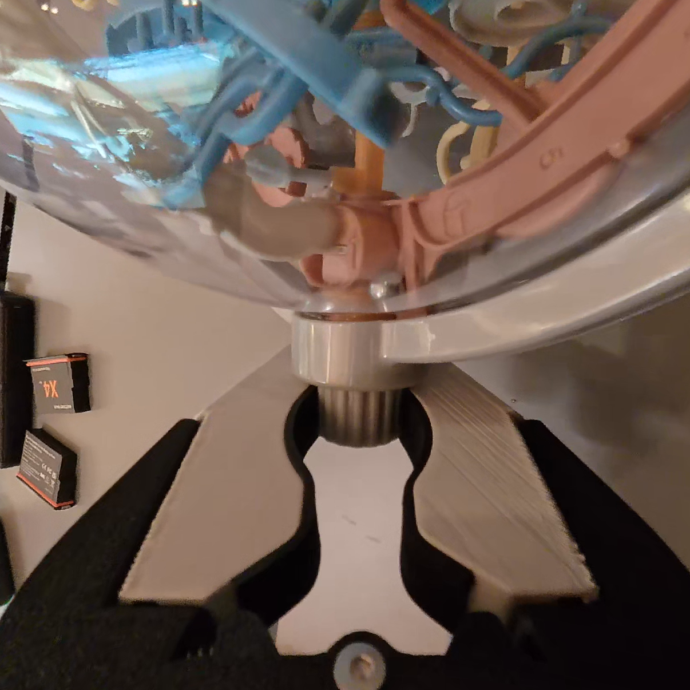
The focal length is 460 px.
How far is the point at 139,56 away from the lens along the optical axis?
7.5 cm

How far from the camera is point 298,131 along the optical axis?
0.08m

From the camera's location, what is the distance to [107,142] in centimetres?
7.9

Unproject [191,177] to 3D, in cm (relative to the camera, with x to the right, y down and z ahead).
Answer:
(-2.5, -2.7, 8.0)

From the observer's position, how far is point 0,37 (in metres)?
0.07

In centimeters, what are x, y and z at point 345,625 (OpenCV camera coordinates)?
(0.2, 13.6, 21.3)

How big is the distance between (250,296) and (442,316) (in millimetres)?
40

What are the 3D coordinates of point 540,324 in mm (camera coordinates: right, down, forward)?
(30, -3, 68)

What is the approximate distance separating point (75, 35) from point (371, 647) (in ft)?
0.32

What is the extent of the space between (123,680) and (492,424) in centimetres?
7.2

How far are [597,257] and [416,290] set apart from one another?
0.100 feet

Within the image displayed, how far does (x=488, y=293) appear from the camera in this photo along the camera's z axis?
7.5 cm

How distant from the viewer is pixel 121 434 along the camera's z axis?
12.00 inches

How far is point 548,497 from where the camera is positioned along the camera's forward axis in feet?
0.25

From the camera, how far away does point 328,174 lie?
0.269 ft

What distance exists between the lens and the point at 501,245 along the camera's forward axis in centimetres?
7.0
